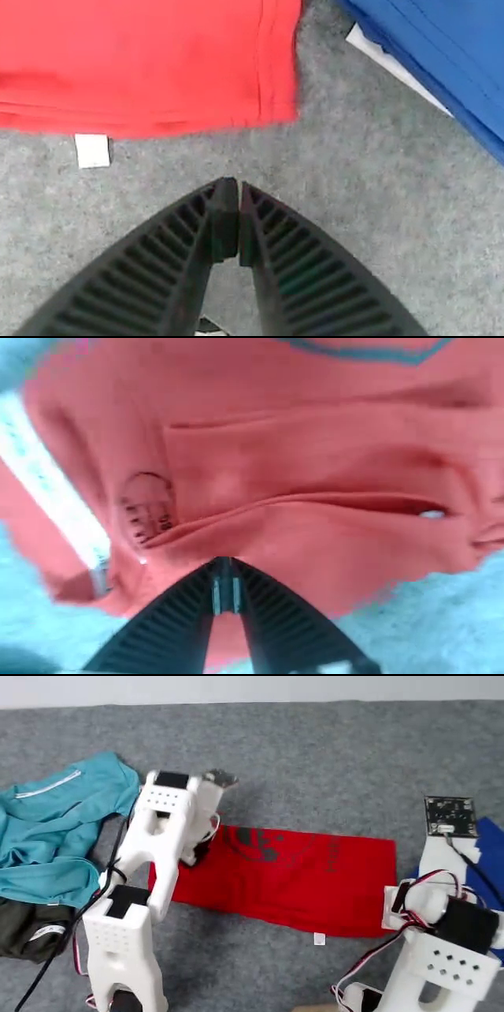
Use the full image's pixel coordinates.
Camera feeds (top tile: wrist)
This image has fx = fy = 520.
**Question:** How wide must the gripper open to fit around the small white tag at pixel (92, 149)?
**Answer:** Around 16 mm

